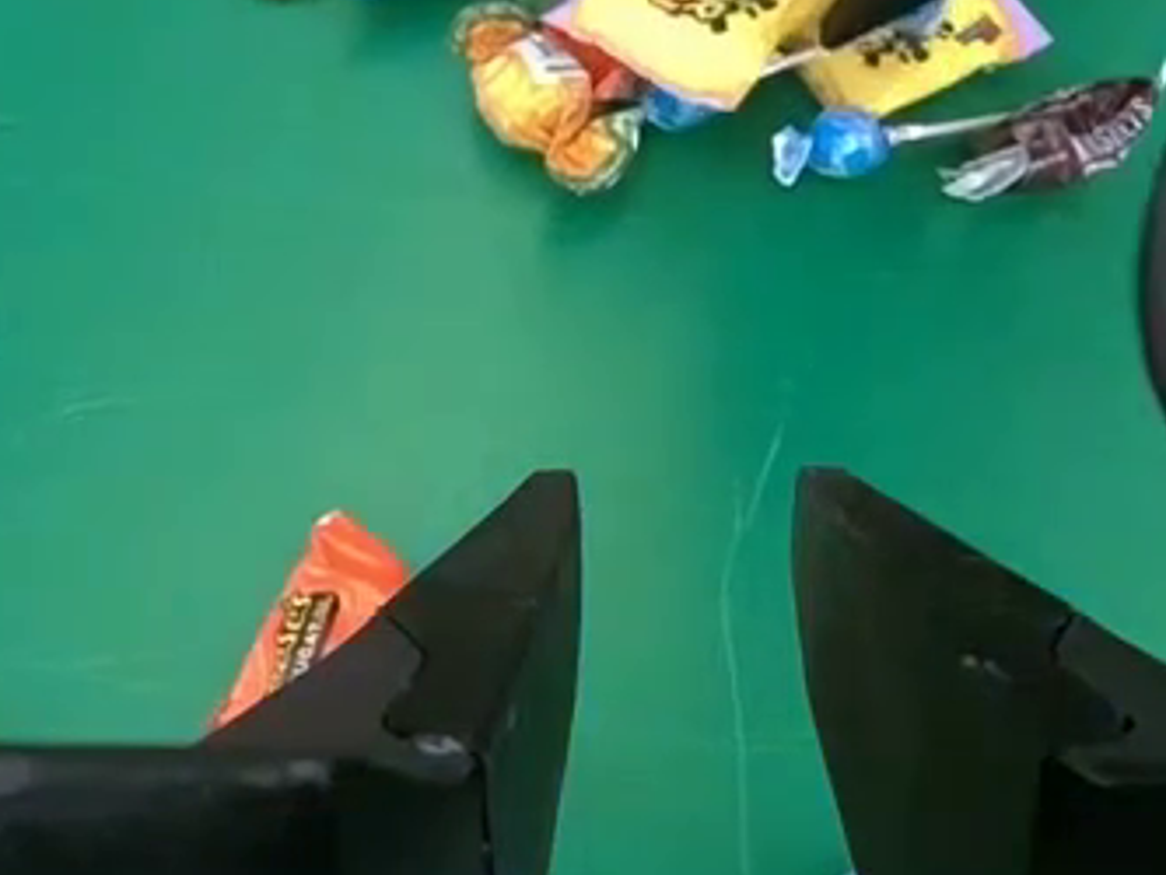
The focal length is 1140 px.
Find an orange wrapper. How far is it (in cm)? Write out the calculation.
Position in the image: (351, 572)
Edges: (224, 701), (376, 536)
Size in the image = √((376 - 224)² + (701 - 536)²) = 224 px
Actual size ≈ 4.8 cm
Distance = focal length × actual size / size in the image = 1140 × 4.8 / 224 = 24.4 cm
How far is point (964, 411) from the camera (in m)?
0.294
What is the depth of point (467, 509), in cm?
27.2
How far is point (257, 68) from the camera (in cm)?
32.7
